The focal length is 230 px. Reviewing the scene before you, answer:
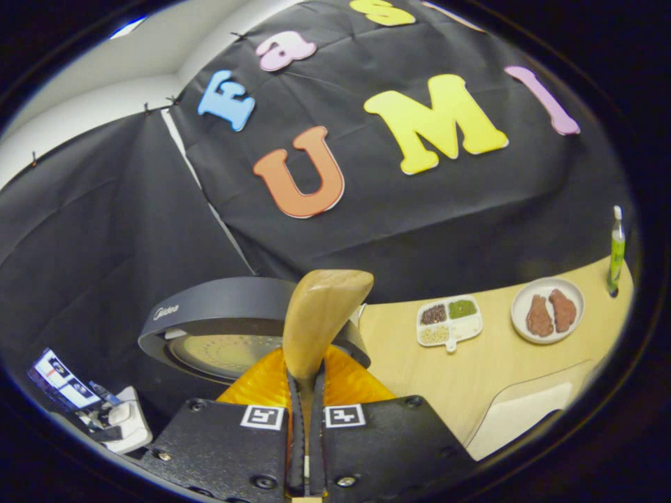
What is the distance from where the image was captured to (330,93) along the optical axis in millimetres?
545

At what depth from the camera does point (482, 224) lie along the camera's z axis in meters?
0.544

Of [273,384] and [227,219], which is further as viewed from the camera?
[227,219]

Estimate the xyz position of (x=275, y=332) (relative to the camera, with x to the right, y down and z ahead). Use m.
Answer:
(-0.037, 0.059, 0.133)

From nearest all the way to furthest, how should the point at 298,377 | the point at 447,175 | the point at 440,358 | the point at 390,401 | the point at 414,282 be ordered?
the point at 390,401
the point at 298,377
the point at 440,358
the point at 447,175
the point at 414,282

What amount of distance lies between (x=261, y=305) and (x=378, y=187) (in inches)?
23.46

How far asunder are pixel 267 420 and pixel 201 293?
4.45 inches

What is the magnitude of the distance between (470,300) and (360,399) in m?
0.556

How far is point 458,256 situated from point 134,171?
1.370 m

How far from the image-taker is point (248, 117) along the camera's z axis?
642mm

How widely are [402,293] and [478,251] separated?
0.996 ft

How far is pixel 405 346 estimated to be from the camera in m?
0.487

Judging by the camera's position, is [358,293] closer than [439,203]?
Yes

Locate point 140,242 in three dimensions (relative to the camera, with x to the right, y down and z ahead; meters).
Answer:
(-0.866, -0.051, 0.728)

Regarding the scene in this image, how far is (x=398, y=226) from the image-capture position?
0.661 meters

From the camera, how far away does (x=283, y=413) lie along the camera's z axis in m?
0.059

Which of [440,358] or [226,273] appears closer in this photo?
[440,358]

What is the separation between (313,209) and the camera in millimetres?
739

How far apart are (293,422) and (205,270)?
3.150 feet

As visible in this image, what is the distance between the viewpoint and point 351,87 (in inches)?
20.21

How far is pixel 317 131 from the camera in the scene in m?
0.624

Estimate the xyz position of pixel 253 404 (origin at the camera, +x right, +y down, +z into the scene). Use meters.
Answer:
(-0.031, 0.073, 0.069)

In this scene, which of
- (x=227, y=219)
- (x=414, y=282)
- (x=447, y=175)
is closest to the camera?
(x=447, y=175)
